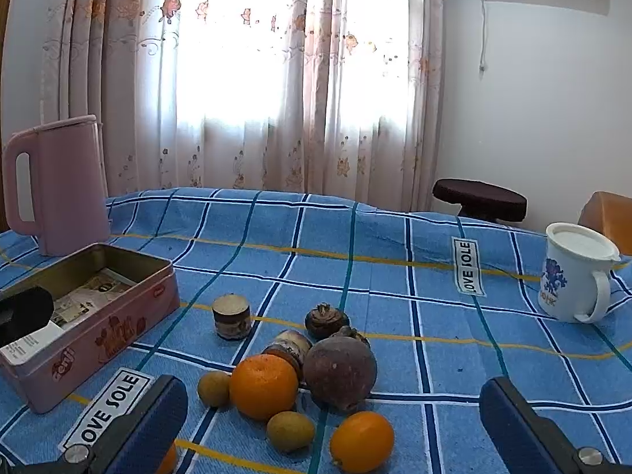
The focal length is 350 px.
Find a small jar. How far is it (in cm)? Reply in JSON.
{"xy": [231, 307], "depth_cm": 30.0}
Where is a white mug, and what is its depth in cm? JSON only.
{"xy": [582, 255], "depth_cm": 31.1}
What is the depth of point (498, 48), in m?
1.911
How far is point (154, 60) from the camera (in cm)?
92.1
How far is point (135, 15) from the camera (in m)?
0.783
